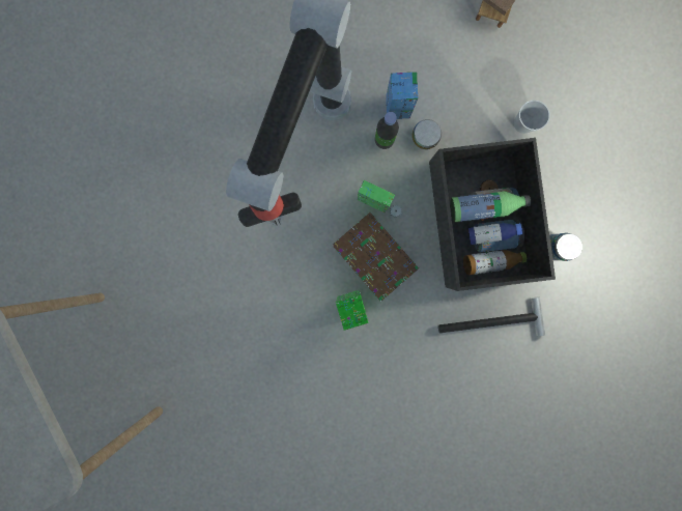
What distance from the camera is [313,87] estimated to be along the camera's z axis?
1270 mm

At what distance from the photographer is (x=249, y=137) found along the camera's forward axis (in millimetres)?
1474

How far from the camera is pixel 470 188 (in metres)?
1.46

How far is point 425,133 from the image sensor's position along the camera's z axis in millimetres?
1427

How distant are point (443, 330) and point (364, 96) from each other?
0.73 meters

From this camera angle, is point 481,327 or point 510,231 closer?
point 510,231

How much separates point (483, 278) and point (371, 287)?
1.113 ft

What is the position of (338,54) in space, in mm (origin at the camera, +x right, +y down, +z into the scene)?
(-6, -450, 1079)

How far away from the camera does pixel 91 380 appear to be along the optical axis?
148.2 centimetres

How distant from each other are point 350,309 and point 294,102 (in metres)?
0.56

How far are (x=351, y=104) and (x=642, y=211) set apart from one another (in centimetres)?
92.6

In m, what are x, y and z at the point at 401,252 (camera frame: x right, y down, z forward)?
(0.174, -0.009, 1.406)

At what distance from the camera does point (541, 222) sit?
1.30m

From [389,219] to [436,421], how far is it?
611mm

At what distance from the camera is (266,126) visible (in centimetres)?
97.6

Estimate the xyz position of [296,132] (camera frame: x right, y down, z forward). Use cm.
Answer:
(-13.3, -37.3, 147.1)

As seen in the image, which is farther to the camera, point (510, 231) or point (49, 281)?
point (49, 281)

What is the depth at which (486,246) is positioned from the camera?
1380 mm

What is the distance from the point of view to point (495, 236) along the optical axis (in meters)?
1.32

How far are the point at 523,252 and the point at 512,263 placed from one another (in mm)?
61
